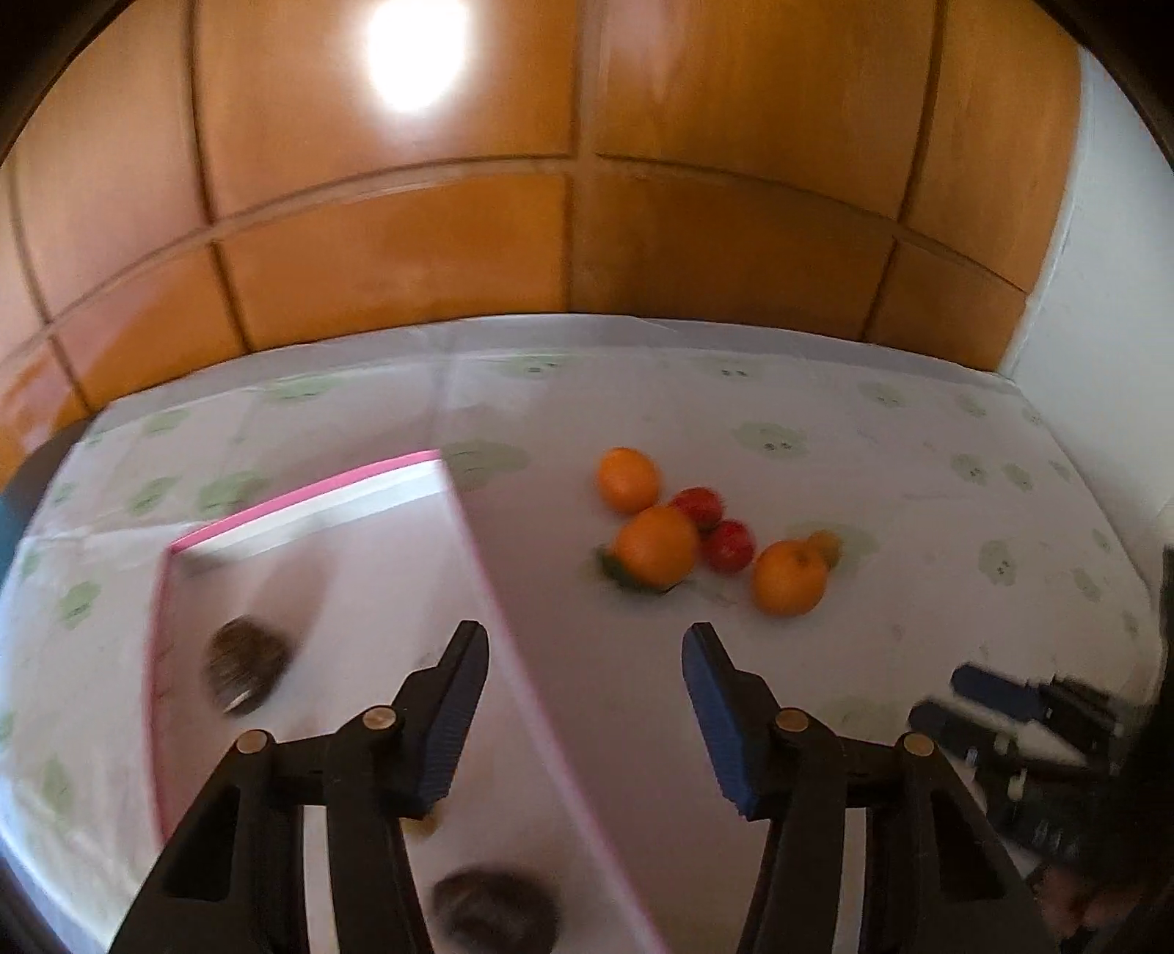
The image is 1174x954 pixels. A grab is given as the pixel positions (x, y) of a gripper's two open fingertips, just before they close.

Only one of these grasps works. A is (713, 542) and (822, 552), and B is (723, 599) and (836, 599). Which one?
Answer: B

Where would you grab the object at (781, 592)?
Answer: [[716, 589], [837, 591]]

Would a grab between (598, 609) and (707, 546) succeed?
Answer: Yes

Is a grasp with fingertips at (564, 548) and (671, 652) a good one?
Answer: No

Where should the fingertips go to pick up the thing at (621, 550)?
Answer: [[587, 547], [708, 588]]

